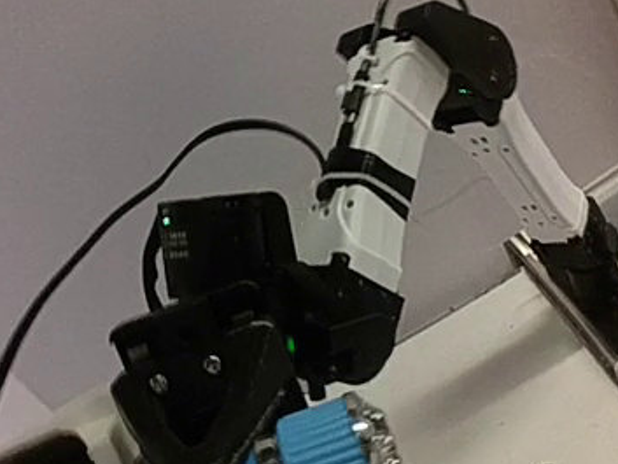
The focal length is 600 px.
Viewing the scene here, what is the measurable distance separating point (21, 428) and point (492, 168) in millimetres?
759

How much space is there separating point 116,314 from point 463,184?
523 mm

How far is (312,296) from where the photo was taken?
328 millimetres

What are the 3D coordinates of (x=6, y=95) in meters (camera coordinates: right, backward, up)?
(-0.383, -0.674, 0.171)

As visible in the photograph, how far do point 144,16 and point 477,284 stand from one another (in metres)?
0.581

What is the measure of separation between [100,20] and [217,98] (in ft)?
0.573

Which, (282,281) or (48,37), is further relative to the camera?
(48,37)

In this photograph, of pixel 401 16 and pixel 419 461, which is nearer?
pixel 401 16

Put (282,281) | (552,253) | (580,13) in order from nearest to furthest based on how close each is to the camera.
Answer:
(282,281), (552,253), (580,13)

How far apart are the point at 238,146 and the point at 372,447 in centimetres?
62.5

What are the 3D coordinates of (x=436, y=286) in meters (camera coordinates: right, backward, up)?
(0.184, -0.846, -0.079)

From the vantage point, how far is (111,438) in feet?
0.726

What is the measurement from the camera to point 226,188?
0.763 meters

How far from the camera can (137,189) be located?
74.9 cm

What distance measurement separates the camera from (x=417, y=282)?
0.843m

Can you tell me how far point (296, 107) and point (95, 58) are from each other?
0.257 meters

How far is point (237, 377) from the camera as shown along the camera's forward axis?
198 mm

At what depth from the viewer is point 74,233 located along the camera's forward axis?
76.6 centimetres

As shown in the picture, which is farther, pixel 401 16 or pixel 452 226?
pixel 452 226

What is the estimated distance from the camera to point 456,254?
0.838m

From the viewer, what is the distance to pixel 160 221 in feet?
0.997

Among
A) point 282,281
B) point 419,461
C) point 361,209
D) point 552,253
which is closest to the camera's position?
point 282,281

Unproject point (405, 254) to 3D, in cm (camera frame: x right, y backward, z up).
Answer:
(13.6, -83.3, -3.2)
